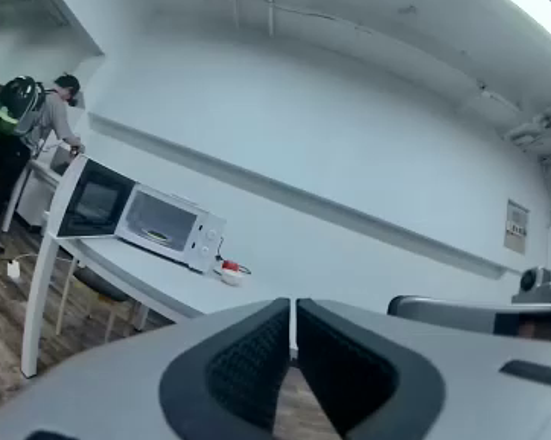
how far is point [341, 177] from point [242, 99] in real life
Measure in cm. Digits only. 119.0
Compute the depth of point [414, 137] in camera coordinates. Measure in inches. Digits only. 78.2
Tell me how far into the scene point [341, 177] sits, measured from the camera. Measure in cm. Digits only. 194.8
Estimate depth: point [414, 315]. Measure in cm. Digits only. 14.0
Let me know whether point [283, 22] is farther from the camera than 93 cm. yes
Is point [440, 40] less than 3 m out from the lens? yes
